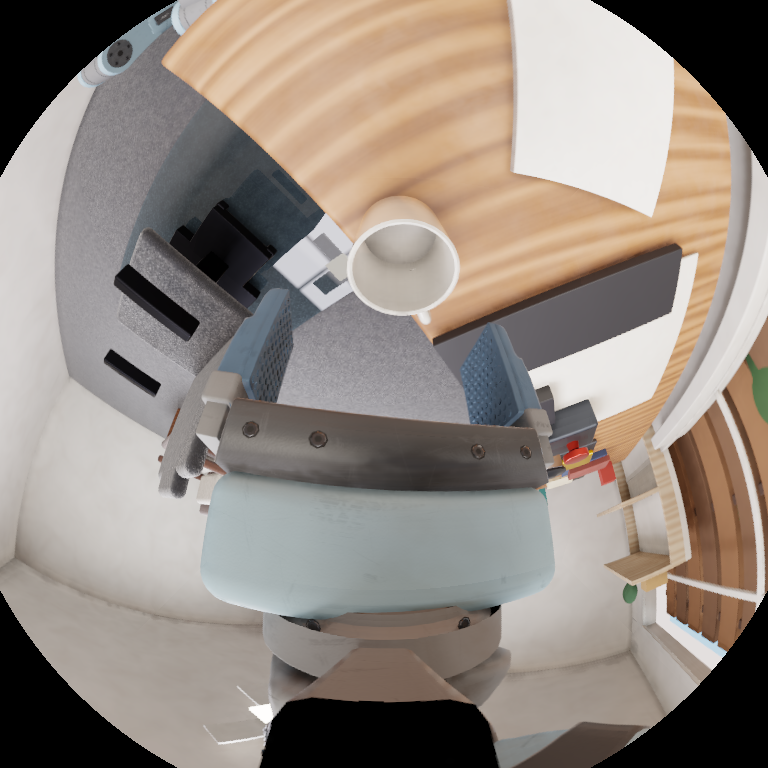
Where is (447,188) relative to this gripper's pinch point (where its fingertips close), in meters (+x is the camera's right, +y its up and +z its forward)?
(0.063, 0.171, 0.079)

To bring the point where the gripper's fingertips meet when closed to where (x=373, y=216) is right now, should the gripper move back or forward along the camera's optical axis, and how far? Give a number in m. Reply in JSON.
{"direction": "forward", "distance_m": 0.056}

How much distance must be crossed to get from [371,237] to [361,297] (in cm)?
9.2

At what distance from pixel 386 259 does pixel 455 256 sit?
0.116 metres

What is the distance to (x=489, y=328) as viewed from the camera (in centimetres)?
11.9

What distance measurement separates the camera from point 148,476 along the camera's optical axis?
8.169ft

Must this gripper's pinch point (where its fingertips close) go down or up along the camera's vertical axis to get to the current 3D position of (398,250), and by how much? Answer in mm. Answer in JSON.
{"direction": "up", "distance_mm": 122}

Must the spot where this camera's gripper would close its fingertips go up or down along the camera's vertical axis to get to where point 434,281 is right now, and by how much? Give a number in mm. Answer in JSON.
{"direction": "up", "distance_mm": 71}

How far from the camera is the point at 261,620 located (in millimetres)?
2817

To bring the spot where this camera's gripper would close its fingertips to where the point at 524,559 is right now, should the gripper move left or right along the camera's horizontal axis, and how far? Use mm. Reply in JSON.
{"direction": "right", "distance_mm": 35}

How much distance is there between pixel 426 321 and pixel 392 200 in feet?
0.406

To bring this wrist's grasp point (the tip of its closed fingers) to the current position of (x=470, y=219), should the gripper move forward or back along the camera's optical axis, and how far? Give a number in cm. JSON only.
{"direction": "forward", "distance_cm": 10.5}

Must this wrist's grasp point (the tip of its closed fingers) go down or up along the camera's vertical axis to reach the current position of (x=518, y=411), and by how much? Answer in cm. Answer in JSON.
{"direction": "down", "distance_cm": 3.6}

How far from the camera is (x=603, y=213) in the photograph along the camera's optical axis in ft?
0.623

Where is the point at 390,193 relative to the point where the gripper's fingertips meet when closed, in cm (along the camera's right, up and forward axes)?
(0.5, 16.6, 8.7)

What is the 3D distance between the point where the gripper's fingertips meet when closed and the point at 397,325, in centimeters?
124.3

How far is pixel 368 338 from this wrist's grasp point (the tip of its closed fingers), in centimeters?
130.9

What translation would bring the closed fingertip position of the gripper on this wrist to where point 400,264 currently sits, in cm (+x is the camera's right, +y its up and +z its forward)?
(1.8, 11.1, 15.0)

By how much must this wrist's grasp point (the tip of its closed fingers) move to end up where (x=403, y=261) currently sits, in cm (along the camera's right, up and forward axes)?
(2.1, 11.3, 14.7)

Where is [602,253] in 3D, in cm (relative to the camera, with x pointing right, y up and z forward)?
(29.1, 17.4, 23.3)
